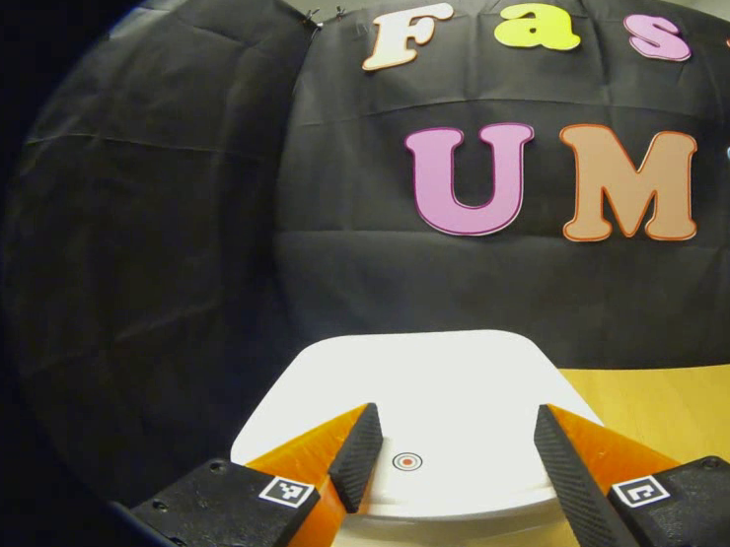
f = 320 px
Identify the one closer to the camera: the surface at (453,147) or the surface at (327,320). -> surface at (453,147)
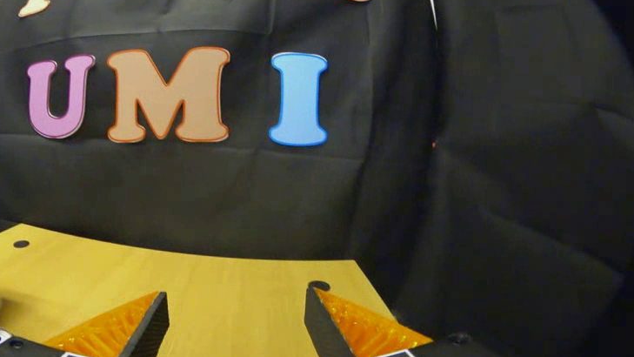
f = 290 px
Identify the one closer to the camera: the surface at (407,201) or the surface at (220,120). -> surface at (220,120)
